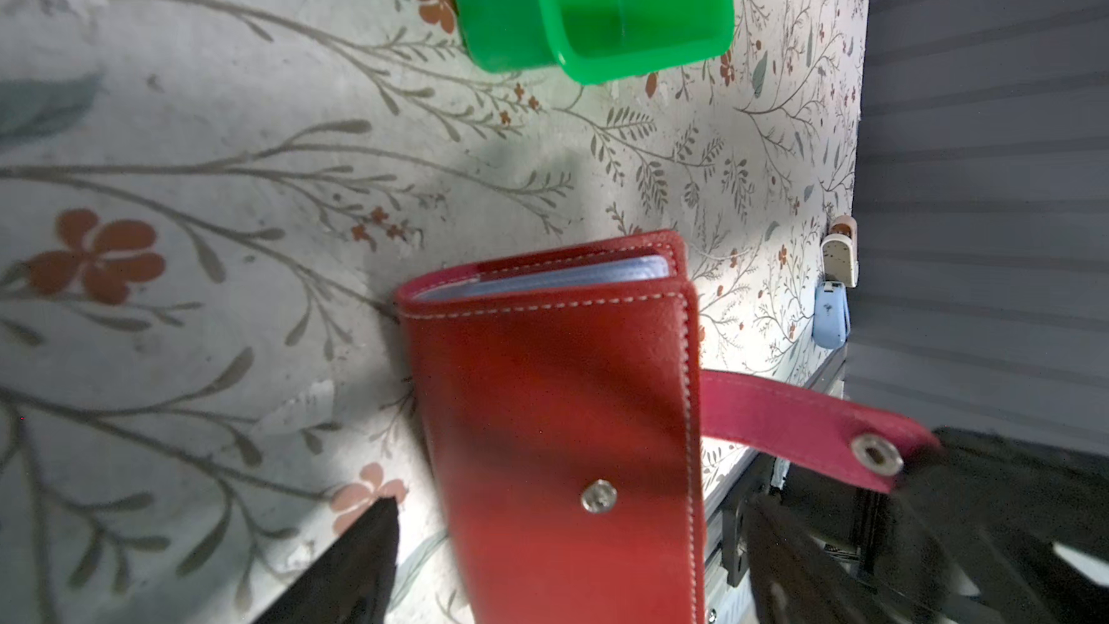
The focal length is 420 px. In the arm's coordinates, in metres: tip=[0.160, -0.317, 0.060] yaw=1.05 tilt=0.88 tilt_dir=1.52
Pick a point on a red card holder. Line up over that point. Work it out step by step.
Red card holder: pixel (555, 425)
Going straight down, the gripper lands at: (511, 490)
Error right in the image ≈ 0.005 m
Error up in the image ≈ 0.018 m
Image right, in the arm's axes = (cos(yaw), sin(yaw)) = (cos(1.05), sin(1.05)) = (0.498, 0.867)
Image up, in the arm's axes = (-sin(yaw), cos(yaw)) = (-0.867, 0.498)
Move = error right · image right + error up · image up = 0.005 · (0.498, 0.867) + 0.018 · (-0.867, 0.498) = (-0.013, 0.013) m
Target = tip + move = (0.160, -0.317) + (-0.013, 0.013) = (0.147, -0.304) m
Length of the move = √((-0.013)² + 0.013²) = 0.018 m
Lined up before moving (within 0.02 m)? 0.018 < 0.02, so yes
